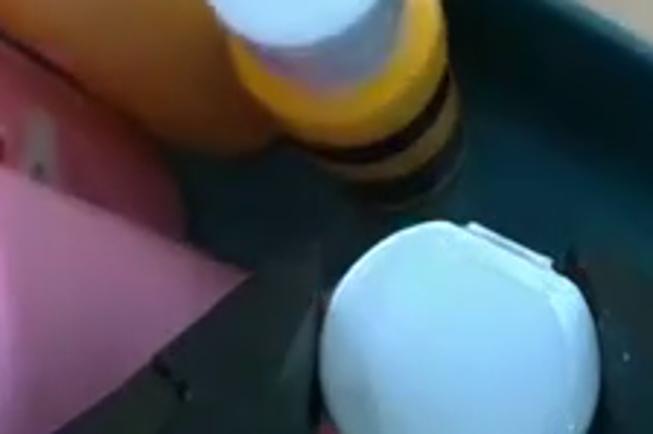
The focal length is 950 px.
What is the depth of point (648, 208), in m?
0.199
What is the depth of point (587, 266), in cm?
9.9
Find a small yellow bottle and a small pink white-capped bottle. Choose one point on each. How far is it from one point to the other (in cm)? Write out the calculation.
Small yellow bottle: pixel (327, 18), depth: about 11.9 cm
Small pink white-capped bottle: pixel (450, 374), depth: about 8.6 cm
Gap across the image: about 3.9 cm
Depth gap = 11.9 - 8.6 = 3.3 cm
Distance = sqrt(gap across the image^2 + depth gap^2) = sqrt(3.9^2 + 3.3^2) = 5.1 cm
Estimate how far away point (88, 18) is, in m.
0.141
